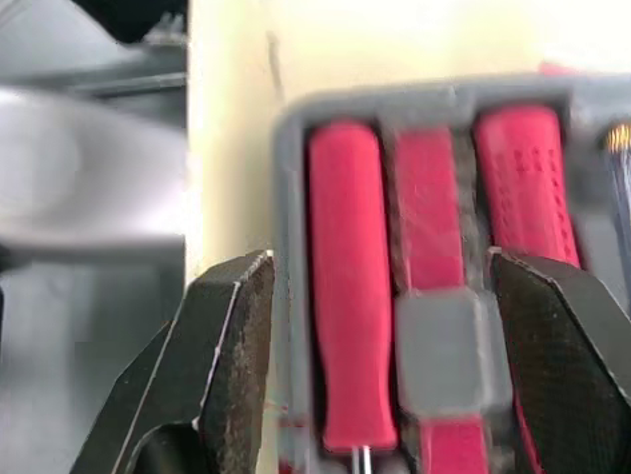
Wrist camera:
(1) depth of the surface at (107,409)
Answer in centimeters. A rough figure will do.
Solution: It's 6 centimeters away.
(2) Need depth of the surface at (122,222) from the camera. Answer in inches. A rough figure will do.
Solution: Close to 11 inches.
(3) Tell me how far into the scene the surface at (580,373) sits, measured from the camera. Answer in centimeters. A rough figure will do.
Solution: 7 centimeters.
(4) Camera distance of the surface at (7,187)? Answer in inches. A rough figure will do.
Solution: The depth is 10 inches.
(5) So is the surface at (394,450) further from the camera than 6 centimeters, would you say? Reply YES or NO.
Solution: YES.
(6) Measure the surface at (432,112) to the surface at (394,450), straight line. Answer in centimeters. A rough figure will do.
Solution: I get 9 centimeters.
